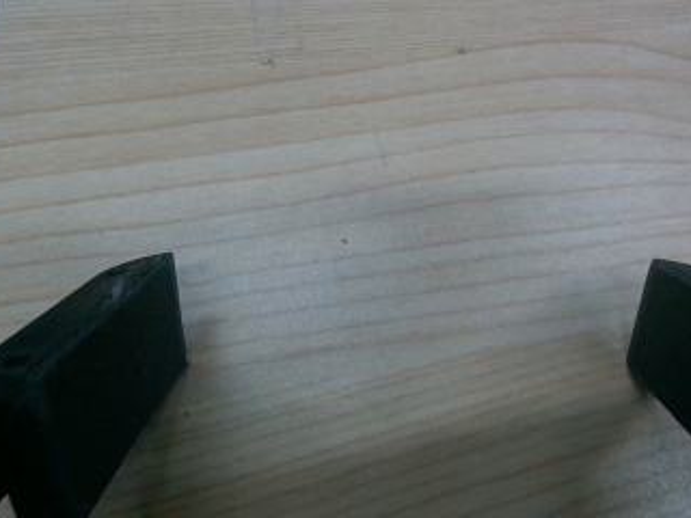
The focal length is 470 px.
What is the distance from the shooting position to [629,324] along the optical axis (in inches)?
3.86

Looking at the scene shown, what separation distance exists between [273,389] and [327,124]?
0.07 meters

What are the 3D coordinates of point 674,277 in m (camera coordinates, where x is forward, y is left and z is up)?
(0.074, -0.054, -0.003)

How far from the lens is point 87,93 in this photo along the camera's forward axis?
132mm

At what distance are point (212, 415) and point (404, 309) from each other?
45 mm

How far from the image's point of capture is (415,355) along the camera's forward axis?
97 mm

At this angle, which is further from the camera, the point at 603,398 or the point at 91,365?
the point at 603,398

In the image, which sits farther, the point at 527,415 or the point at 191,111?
the point at 191,111

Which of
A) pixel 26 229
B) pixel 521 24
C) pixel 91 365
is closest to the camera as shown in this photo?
pixel 91 365

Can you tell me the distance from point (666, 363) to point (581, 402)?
19 millimetres

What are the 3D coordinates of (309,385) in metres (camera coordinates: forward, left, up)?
(0.095, 0.007, -0.026)

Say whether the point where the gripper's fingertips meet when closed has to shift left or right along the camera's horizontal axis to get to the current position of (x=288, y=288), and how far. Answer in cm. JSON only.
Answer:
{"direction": "left", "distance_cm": 2.6}

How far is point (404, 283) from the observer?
0.10 metres

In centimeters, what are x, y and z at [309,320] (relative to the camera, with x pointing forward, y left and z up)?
(10.1, 0.8, -1.3)

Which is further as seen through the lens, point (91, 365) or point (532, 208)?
point (532, 208)

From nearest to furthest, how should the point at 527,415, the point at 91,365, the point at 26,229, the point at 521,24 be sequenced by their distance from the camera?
the point at 91,365 → the point at 527,415 → the point at 26,229 → the point at 521,24

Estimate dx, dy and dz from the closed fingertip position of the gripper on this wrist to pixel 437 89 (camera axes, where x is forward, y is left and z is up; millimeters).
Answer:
(15, -11, 54)

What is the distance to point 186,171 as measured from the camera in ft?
0.39

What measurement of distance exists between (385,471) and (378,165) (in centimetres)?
7.0

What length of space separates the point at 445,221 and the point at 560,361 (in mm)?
40

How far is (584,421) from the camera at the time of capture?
0.296ft

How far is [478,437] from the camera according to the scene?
90 mm

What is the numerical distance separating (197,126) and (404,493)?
101 mm

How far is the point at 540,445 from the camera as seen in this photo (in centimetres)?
8.9

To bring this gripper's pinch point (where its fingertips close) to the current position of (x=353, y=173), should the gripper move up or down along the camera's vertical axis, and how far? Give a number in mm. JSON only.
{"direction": "up", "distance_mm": 29}

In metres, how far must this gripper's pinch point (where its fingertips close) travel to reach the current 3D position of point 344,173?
0.03

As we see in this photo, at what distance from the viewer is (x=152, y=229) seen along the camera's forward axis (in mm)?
113
